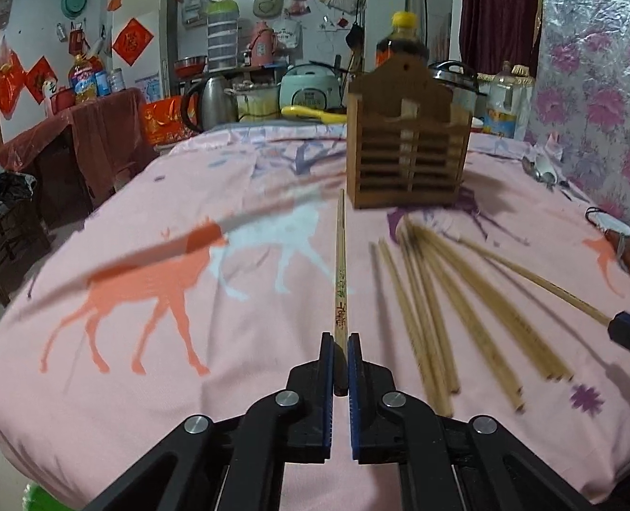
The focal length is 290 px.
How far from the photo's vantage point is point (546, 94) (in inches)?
21.39

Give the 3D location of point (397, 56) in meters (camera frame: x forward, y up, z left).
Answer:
(0.299, 0.255, -0.098)

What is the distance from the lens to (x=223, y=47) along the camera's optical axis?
1.70 m

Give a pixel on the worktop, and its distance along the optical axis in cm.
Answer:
(158, 372), 17.1 cm

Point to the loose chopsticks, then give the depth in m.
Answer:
(458, 305), 0.215 m

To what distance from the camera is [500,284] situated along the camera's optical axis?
234 millimetres

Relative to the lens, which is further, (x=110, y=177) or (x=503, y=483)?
(x=110, y=177)

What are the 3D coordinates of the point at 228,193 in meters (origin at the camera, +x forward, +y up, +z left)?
(0.393, 0.087, 0.122)

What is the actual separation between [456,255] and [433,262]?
0.096ft

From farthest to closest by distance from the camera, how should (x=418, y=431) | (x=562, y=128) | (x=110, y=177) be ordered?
(x=110, y=177)
(x=562, y=128)
(x=418, y=431)

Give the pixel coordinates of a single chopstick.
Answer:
[340, 249]

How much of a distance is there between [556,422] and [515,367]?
0.05m

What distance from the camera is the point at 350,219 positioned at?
1.085 feet

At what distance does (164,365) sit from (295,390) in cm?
14.0

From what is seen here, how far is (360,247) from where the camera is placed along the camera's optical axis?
0.940ft

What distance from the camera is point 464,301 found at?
8.57 inches

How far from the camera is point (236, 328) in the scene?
206 millimetres

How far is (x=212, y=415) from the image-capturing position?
0.15 m

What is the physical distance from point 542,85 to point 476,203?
0.62m

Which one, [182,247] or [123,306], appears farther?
[182,247]

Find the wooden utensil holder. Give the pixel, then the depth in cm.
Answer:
[408,145], 31.4 cm
